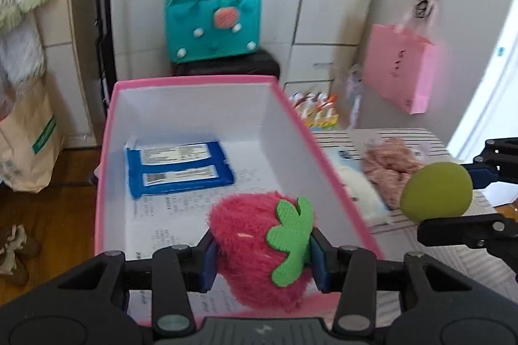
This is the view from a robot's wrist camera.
Moving the pink box at (x=343, y=193) horizontally to reach the plush strawberry at (x=260, y=250): right or left? Answer: Left.
Is a gripper opening of 1 in too small to fit around the plush strawberry at (x=260, y=250)? Write 1 for yes and 0 for no. Answer: 1
If the gripper picked up the pink box at (x=343, y=193), would it bring it closer to the camera or farther from the camera to place it at the plush strawberry at (x=260, y=250)? Answer: Closer.
